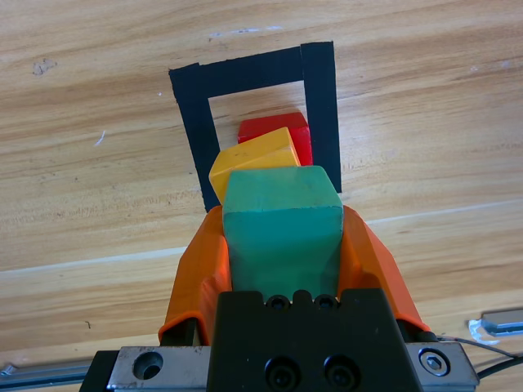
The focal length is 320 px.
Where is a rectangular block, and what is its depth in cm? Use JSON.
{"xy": [283, 211], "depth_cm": 11.3}
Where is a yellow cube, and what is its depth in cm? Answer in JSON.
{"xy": [271, 150], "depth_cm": 14.3}
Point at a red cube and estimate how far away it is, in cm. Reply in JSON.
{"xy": [253, 128], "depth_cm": 19.1}
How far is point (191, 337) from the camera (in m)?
0.082
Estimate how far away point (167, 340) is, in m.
0.083
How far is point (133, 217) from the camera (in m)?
0.247
